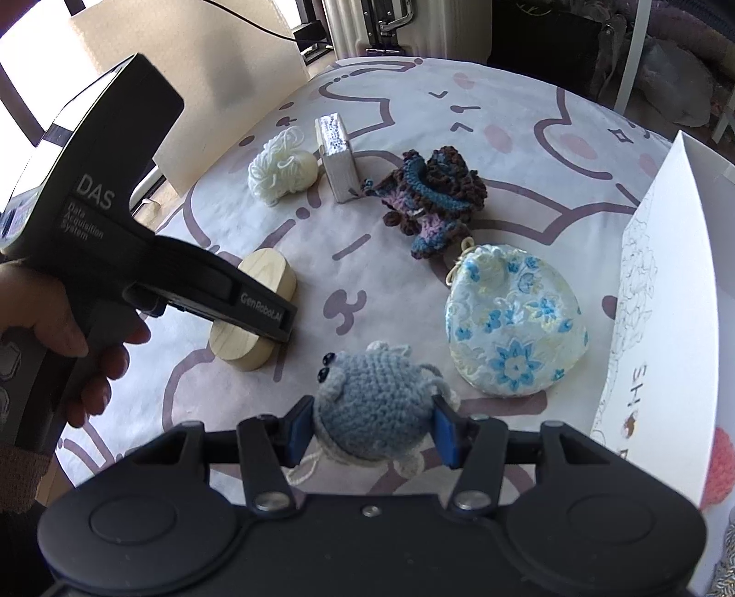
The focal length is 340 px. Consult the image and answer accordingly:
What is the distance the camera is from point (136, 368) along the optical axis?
24.8cm

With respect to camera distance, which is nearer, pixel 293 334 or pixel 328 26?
pixel 293 334

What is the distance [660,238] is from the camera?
15.2cm

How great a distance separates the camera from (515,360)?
186mm

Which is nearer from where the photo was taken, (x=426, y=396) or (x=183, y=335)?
(x=426, y=396)

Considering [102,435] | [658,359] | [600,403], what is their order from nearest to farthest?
1. [658,359]
2. [600,403]
3. [102,435]

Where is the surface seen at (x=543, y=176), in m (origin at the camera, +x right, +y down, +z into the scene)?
(0.160, -0.135, 0.277)

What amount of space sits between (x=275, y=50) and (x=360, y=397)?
0.559m

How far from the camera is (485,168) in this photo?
11.40 inches

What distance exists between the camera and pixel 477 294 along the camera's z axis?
196 millimetres

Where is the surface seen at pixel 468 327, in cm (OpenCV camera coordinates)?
(5.4, 0.6, 19.6)

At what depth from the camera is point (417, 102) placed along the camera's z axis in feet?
1.175

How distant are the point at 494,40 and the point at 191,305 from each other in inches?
35.12

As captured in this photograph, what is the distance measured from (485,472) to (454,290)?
147 mm

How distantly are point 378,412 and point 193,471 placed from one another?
6.7 centimetres

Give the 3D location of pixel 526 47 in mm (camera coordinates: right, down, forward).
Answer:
(360, -648, 563)

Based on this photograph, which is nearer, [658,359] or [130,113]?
[130,113]

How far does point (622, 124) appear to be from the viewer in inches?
12.00

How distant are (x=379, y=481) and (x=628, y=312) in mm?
194

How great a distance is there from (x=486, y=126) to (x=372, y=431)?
348 mm

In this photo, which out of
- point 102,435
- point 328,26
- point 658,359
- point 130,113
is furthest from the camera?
point 328,26

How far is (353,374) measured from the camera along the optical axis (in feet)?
0.398

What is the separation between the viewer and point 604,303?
21.5 cm
